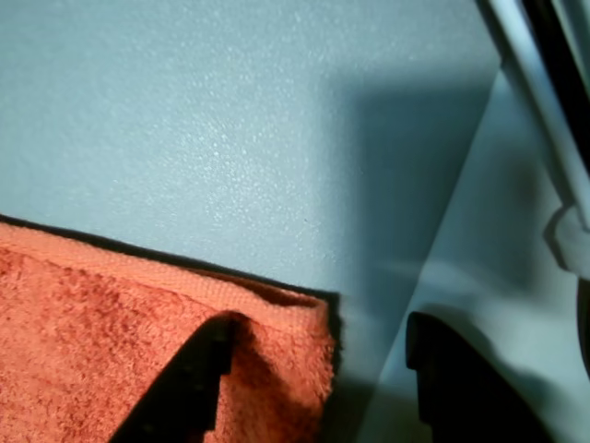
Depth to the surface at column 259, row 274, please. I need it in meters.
About 0.081 m.
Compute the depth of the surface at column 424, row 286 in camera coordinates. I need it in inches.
About 3.0 in.
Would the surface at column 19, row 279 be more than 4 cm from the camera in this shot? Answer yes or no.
Yes.
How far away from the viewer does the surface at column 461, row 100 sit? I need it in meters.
About 0.068 m.
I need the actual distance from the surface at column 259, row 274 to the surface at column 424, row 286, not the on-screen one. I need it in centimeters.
About 4.0 cm.
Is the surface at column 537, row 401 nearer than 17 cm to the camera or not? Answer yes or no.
Yes.
